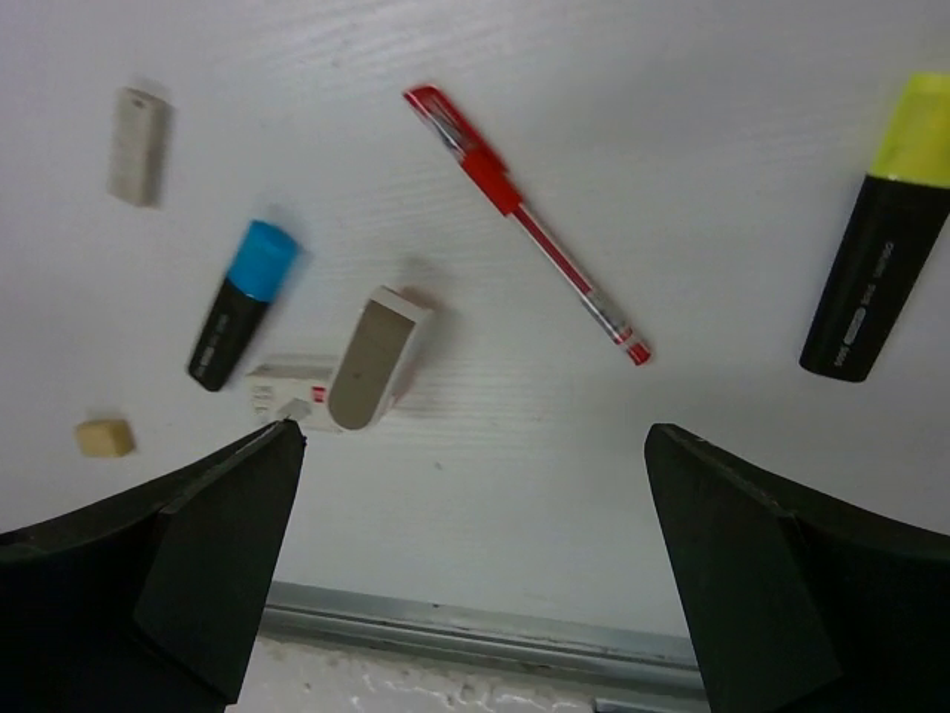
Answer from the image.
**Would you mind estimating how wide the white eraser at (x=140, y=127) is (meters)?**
0.025

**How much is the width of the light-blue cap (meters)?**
0.025

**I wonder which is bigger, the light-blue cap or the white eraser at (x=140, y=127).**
white eraser

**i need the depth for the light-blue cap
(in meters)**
0.275

